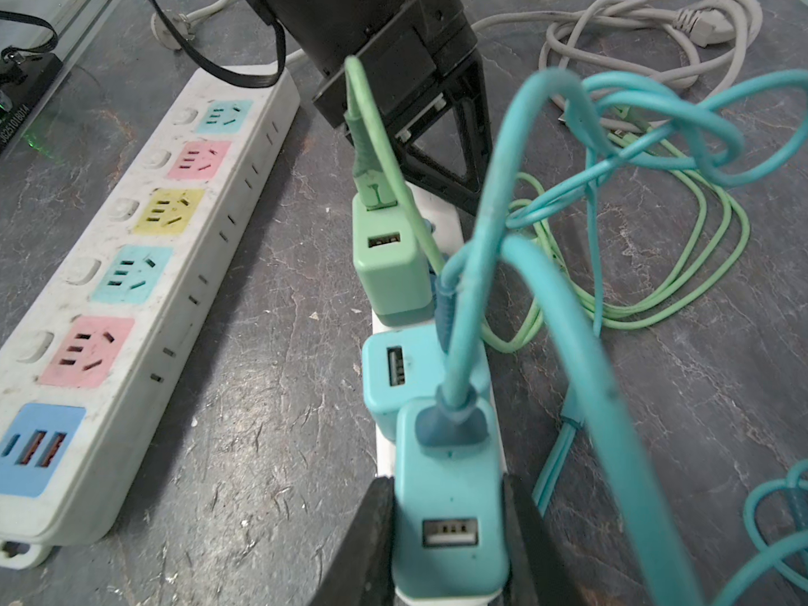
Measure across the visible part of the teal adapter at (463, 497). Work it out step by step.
Real span ≈ 2.3 cm
Opposite edges: (395, 498), (501, 497)
Span in pixels = √((501 − 395)² + (498 − 497)²) = 106 px
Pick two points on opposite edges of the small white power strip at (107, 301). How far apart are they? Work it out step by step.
Real span ≈ 8.6 cm
Opposite edges: (59, 267), (186, 357)
Span in pixels = √((186 − 59)² + (357 − 267)²) = 156 px
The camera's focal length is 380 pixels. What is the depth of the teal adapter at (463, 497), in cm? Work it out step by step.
Depth = focal length × real span ÷ span in pixels = 380 × 2.3 ÷ 106 = 8.2 cm
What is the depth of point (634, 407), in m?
0.179
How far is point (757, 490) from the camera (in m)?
0.157
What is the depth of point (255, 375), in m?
0.202
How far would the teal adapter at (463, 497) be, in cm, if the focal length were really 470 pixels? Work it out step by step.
Depth = focal length × real span ÷ span in pixels = 470 × 2.3 ÷ 106 = 10.2 cm
